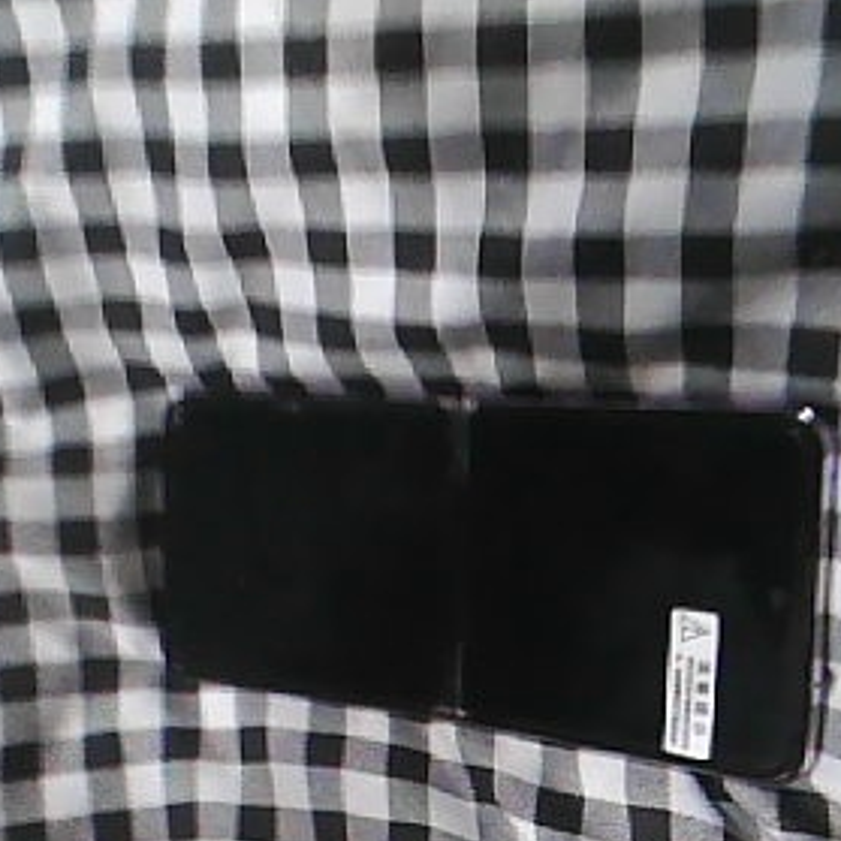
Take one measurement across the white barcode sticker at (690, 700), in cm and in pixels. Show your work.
Actual size: about 3.1 cm
Endpoints: (687, 757), (695, 610)
Size in the image = sqrt((695 - 687)^2 + (757 - 610)^2) = 147 px
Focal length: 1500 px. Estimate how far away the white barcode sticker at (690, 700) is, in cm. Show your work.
Distance from the camera = focal length * actual size / size in the image = 1500 * 3.1 / 147 = 31.6 cm
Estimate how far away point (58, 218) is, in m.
0.348
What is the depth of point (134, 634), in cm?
37.9
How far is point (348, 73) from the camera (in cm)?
30.3
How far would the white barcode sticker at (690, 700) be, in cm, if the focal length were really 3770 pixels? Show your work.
Distance from the camera = focal length * actual size / size in the image = 3770 * 3.1 / 147 = 79.5 cm
